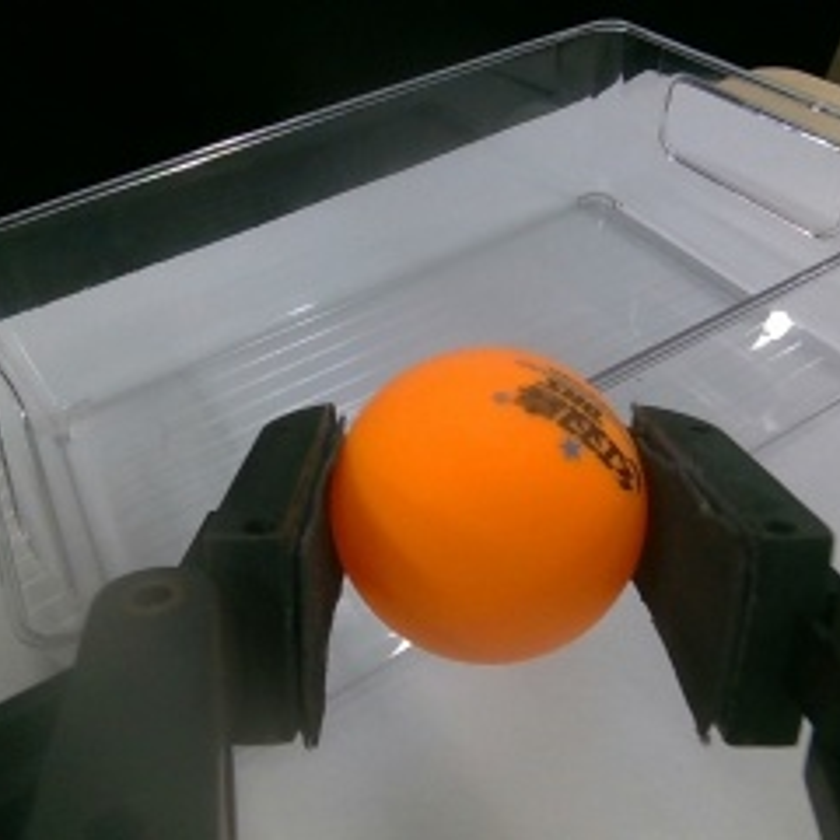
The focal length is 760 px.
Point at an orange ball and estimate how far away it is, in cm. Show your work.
Position in the image: (484, 481)
Opposite edges: (378, 394), (601, 617)
Size in the image = sqrt((601 - 378)^2 + (617 - 394)^2) = 315 px
Actual size ≈ 3.5 cm
Distance from the camera = focal length * actual size / size in the image = 760 * 3.5 / 315 = 8.4 cm
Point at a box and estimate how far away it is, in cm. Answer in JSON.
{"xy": [589, 201], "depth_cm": 34.0}
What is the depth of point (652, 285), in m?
0.299
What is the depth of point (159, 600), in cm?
6.9
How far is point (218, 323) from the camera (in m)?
0.290
